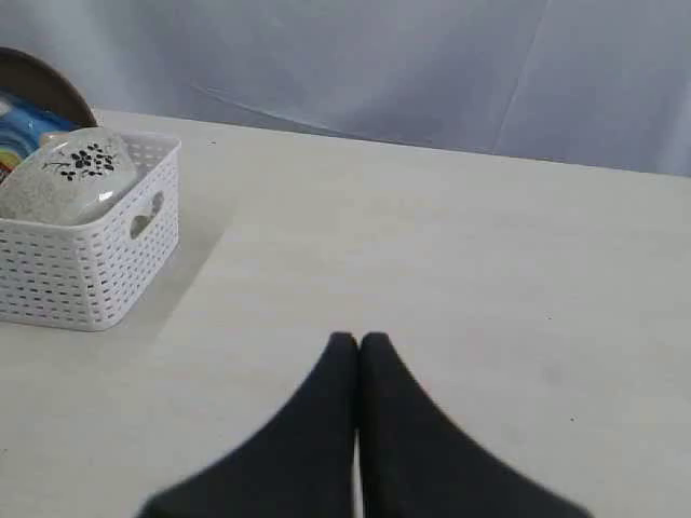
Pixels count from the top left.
(1) Tell me the distance from the viewpoint to point (198, 75).
Solution: 77.5cm.
(2) Which of these two is further from the camera: point (376, 209), the basket at (77, 270)?
Solution: Point (376, 209).
(3) Say how far the basket at (77, 270) is from point (76, 228).
Solution: 3.2cm.
(4) Is point (677, 103) nearer the camera than point (214, 303) is?
Solution: No.
(5) Depth-wise, how much farther is point (34, 72) than point (76, 228)?
Solution: 9.0cm.
(6) What's the depth of point (263, 232) in this frame?
Solution: 47.3cm.
